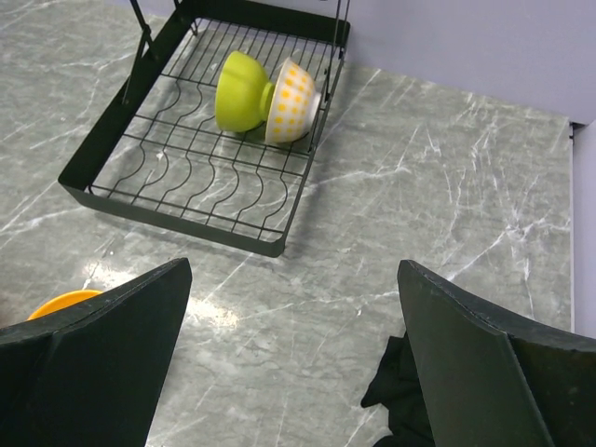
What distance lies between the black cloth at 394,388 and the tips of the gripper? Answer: 12.1 in
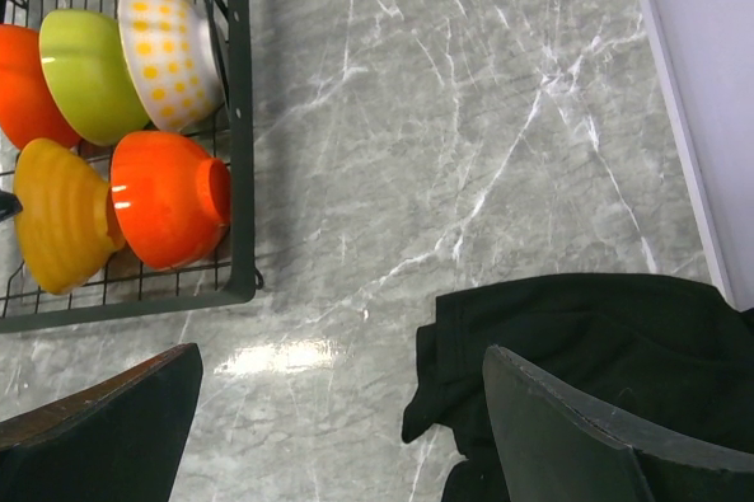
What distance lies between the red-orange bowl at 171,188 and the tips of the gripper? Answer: 10.4 in
